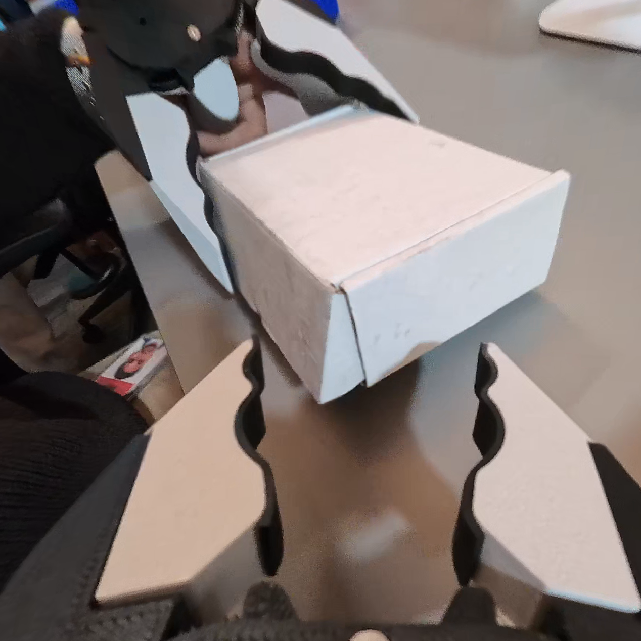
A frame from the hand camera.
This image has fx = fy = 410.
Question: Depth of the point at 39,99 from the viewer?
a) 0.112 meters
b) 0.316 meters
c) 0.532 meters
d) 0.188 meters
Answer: b

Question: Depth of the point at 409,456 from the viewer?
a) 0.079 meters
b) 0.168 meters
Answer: b

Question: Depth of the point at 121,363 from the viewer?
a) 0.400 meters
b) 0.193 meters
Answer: a

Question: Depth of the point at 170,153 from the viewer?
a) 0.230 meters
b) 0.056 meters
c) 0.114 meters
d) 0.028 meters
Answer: a

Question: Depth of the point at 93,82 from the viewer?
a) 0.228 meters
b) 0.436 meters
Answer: a

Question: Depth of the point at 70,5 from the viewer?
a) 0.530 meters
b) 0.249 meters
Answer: a

